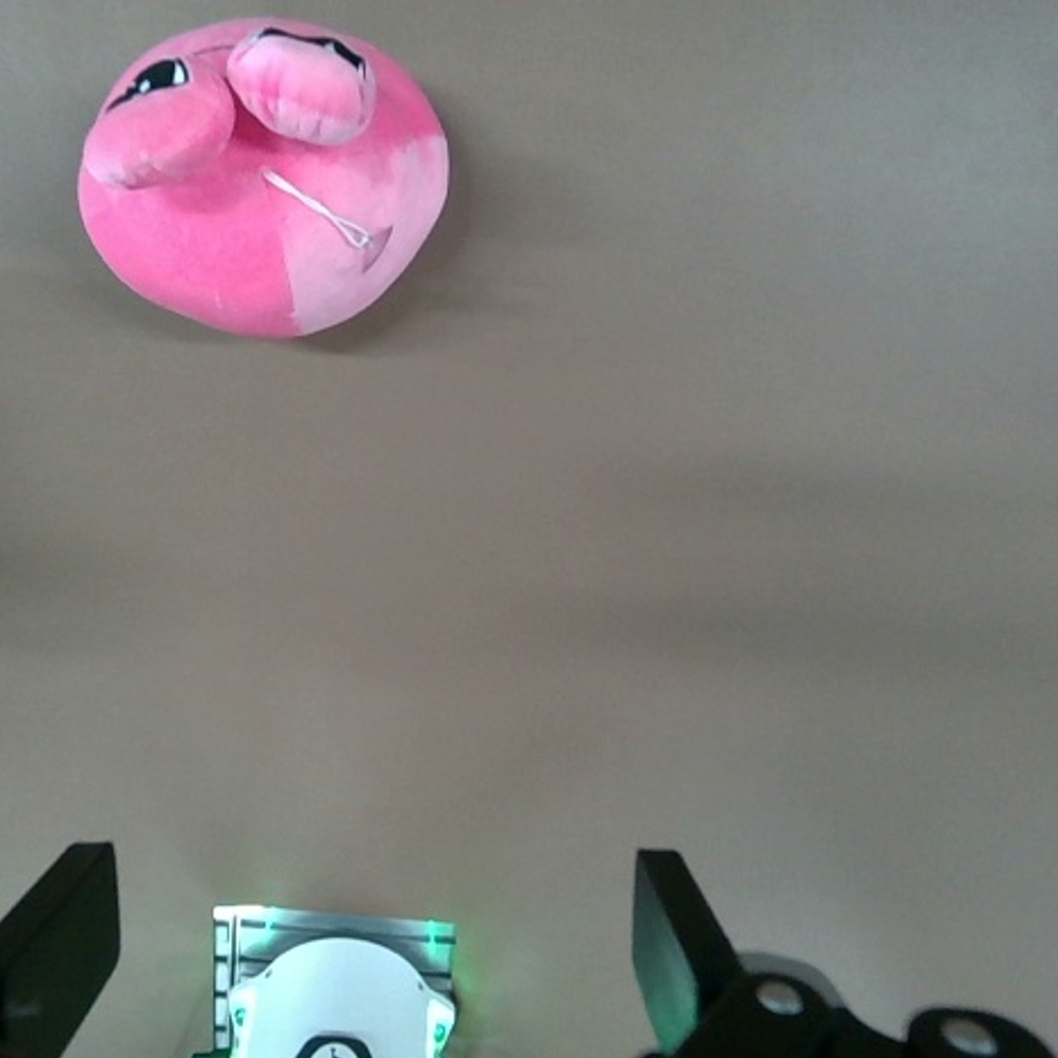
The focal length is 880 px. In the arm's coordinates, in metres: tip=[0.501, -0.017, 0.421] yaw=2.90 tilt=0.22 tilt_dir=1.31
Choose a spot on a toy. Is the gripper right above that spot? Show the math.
Toy: pixel (264, 169)
Where the gripper would land: (421, 421)
Gap right in the image ≈ -0.061 m
Gap up in the image ≈ 0.140 m
Image right, in the arm's axes = (cos(yaw), sin(yaw)) = (cos(2.90), sin(2.90)) = (-0.971, 0.239)
Image up, in the arm's axes = (-sin(yaw), cos(yaw)) = (-0.239, -0.971)
Move = gap right * image right + gap up * image up = -0.061 * (-0.971, 0.239) + 0.140 * (-0.239, -0.971) = (0.026, -0.151) m
Target = tip + move = (0.501, -0.017) + (0.026, -0.151) = (0.527, -0.168) m
Distance to move = sqrt(0.026^2 + (-0.151)^2) = 0.153 m
Lined up (within 0.02 m)? 0.153 >= 0.02, so no
